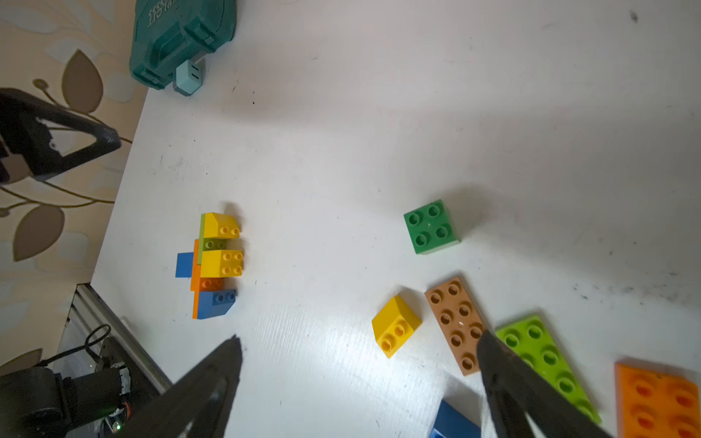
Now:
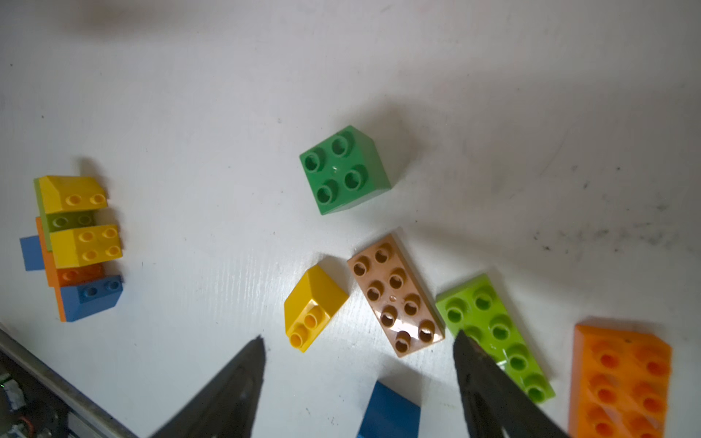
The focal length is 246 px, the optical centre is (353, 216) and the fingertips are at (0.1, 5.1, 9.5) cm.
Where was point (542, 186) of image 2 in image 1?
[577, 250]
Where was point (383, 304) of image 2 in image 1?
[452, 328]
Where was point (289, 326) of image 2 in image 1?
[379, 335]
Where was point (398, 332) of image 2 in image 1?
[464, 353]
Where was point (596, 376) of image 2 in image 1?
[635, 406]
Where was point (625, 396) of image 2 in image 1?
[661, 424]
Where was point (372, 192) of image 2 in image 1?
[451, 242]
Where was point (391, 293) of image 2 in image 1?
[459, 320]
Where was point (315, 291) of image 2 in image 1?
[401, 310]
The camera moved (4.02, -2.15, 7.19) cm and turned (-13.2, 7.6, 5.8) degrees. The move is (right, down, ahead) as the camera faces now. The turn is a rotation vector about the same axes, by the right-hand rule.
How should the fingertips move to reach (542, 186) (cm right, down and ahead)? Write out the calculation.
In image 1: (577, 250)
Lens distortion: small
With the camera's turn undone = (577, 250) rotated by (13.2, -7.6, -5.8) degrees = (524, 173)
Disparity in x = 524 - 542 = -18 px
Pixels from centre = 524 - 353 = 171 px
Depth = (focal length × move right - pixels from centre × move ahead) / disparity = (246 × 4.02 - 171 × 7.19) / (-18) = (988.92 - 1229.49) / (-18) = -240.57 / (-18) = 13.4 cm
Right of the camera = (x - centre x) × depth / focal length = (542 - 353) × 13.4 / 246 = 10.3 cm
Down from the camera = (y - centre y) × depth / focal length = (186 - 216) × 13.4 / 246 = -1.6 cm
From the fingertips = (right, down, depth) - fingertips = (10.3, -1.6, 13.4) - (0.1, 5.1, 9.5) = (10.2, -6.7, 3.9) cm
Between the fingers? no
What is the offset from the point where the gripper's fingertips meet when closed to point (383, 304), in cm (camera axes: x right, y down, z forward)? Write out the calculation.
In image 1: (452, 328)
Lens distortion: small
With the camera's turn undone = (452, 328) rotated by (13.2, -7.6, -5.8) degrees = (417, 254)
Disparity in y = 254 - 304 = -50 px
Pixels from centre = 254 - 216 = 38 px
Depth = (focal length × move down - pixels from centre × move ahead) / disparity = (246 × (-2.15) - 38 × 7.19) / (-50) = (-528.9 - 273.22) / (-50) = -802.12 / (-50) = 16.0 cm
Right of the camera ≈ 1.9 cm
Down from the camera ≈ 5.4 cm
From the fingertips = (right, down, depth) - fingertips = (1.9, 5.4, 16.0) - (0.1, 5.1, 9.5) = (1.8, 0.3, 6.5) cm
Between the fingers? no
